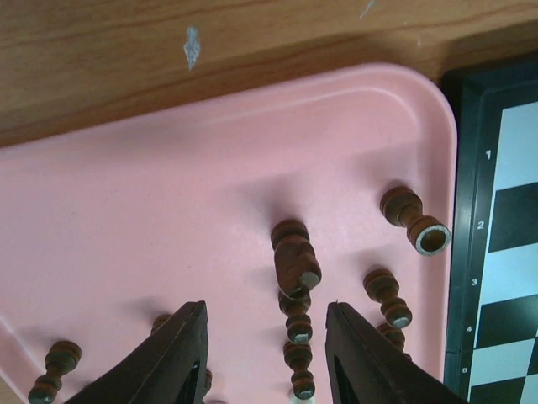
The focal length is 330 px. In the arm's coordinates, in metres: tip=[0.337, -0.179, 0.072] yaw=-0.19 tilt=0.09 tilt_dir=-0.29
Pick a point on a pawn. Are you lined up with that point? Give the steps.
Pawn: pixel (296, 316)
Where the gripper would land: (256, 226)
Gap right in the image: about 0.016 m
Gap up in the image: about -0.037 m
Image right, in the arm's axes = (cos(yaw), sin(yaw)) = (cos(-0.19), sin(-0.19)) = (0.982, -0.189)
Image up, in the arm's axes = (-sin(yaw), cos(yaw)) = (0.189, 0.982)
Move = gap right * image right + gap up * image up = 0.016 * (0.982, -0.189) + (-0.037) * (0.189, 0.982) = (0.009, -0.039) m
Target = tip + move = (0.337, -0.179) + (0.009, -0.039) = (0.346, -0.218) m
Length of the move = sqrt(0.009^2 + (-0.039)^2) = 0.040 m
Lined up (within 0.02 m)? 0.040 >= 0.02, so no
